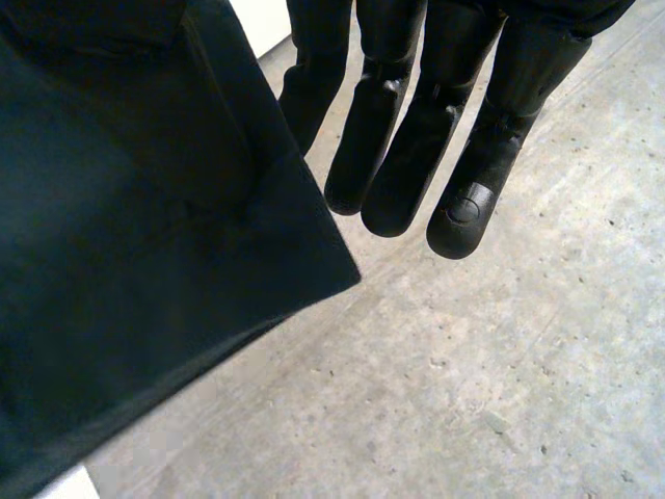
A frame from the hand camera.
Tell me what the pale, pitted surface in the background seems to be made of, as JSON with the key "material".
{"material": "concrete"}

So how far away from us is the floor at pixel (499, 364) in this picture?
approx. 64.9 centimeters

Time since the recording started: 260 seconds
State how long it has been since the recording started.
260 seconds

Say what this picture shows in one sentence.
Black robotic fingers hang down beside a large dark object, above a pale grey concrete surface.

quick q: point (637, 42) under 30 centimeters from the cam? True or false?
false

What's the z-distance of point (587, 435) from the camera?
approx. 59.6 centimeters

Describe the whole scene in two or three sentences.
A large, dark, smooth object with a pointed corner fills much of the left side. Four black mechanical fingers reach down from the top, and one has a round mark near its tip. Behind them is a light grey, speckled concrete surface, with small bright white areas at the top and bottom left.

